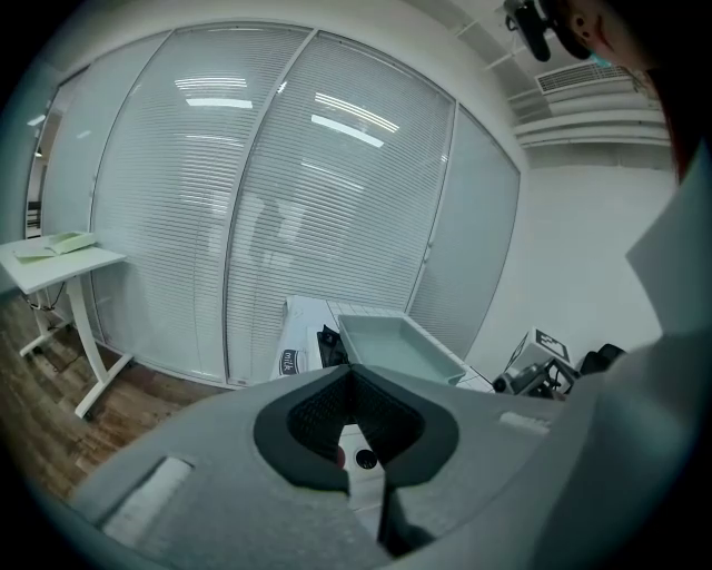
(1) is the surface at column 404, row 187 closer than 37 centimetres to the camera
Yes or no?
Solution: No.
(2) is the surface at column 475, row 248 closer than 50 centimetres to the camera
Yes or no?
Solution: No.
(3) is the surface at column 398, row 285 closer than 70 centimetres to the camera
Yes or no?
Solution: No.
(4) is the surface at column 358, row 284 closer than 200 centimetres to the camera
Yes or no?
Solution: Yes.
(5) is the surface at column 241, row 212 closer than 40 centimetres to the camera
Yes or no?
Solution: No.
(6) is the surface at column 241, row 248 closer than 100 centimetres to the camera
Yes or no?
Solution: Yes.
